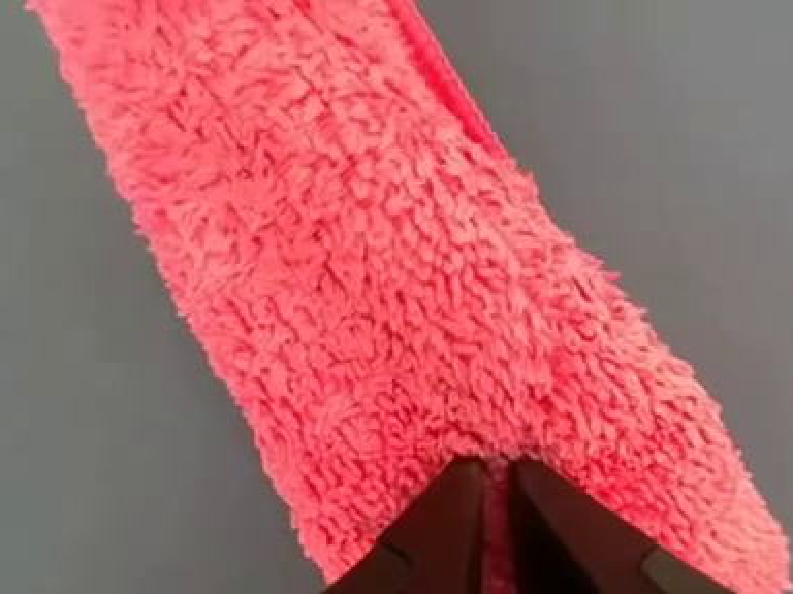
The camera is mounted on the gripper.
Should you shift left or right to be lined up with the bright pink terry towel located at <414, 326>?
Left, as far as I can tell.

